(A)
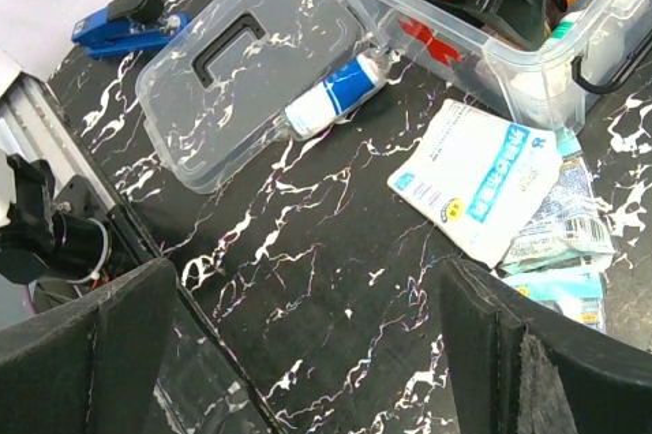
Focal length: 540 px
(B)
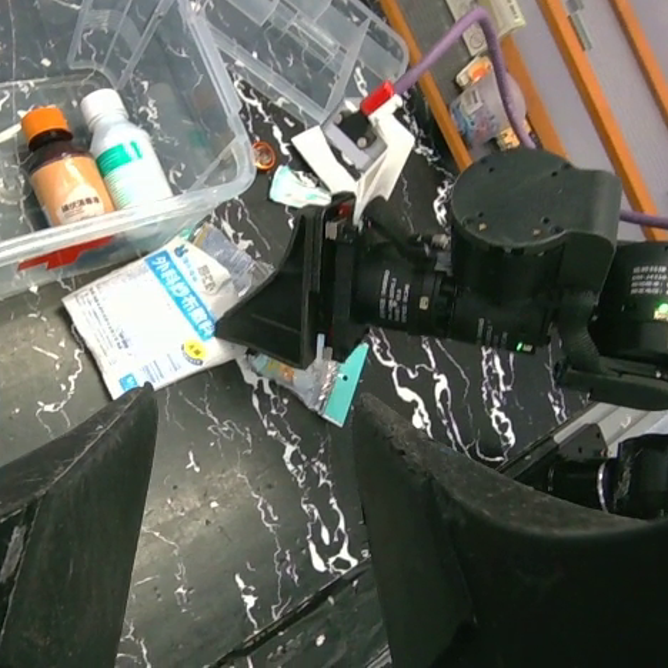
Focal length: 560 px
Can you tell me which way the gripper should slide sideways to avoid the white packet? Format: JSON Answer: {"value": "right"}
